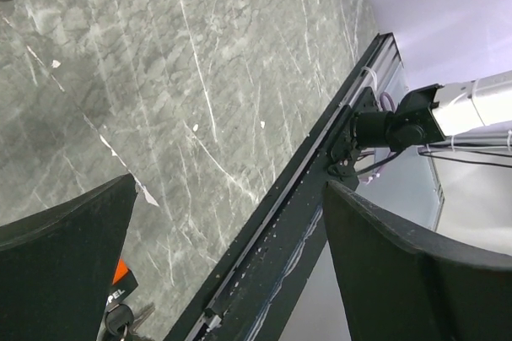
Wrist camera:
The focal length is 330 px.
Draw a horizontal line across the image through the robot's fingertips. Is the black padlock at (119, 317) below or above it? The black padlock at (119, 317) appears below the robot's fingertips in the image.
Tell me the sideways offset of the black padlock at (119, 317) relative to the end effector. It comes to 0.095 m left.
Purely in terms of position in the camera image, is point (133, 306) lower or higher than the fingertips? In the camera image, point (133, 306) appears lower than the fingertips.
